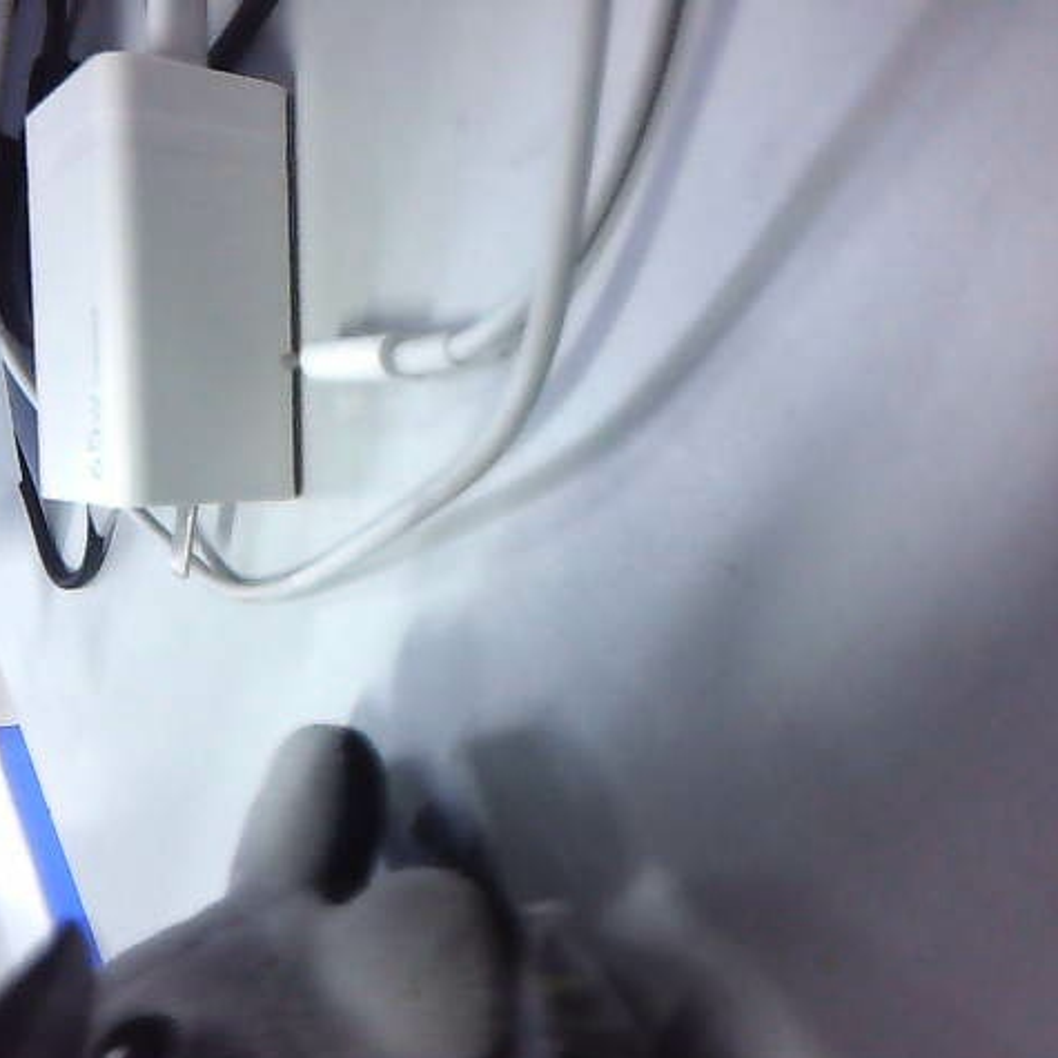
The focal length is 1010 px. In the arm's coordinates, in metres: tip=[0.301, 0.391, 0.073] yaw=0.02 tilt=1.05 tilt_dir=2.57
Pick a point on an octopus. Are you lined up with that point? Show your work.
Octopus: pixel (386, 947)
Going straight down, the gripper lands at: (605, 847)
Offset right in the picture ≈ -0.005 m
Offset up in the picture ≈ -0.008 m
Picture right, in the arm's axes = (cos(yaw), sin(yaw)) = (cos(0.02), sin(0.02)) = (1.000, 0.020)
Picture up, in the arm's axes = (-sin(yaw), cos(yaw)) = (-0.020, 1.000)
Move = offset right × picture right + offset up × picture up = -0.005 × (1.000, 0.020) + (-0.008) × (-0.020, 1.000) = (-0.005, -0.008) m
New position = tip + move = (0.301, 0.391) + (-0.005, -0.008) = (0.296, 0.383) m
Length of the move = √((-0.005)² + (-0.008)²) = 0.009 m
Lined up (within 0.02 m)? 0.009 < 0.02, so yes
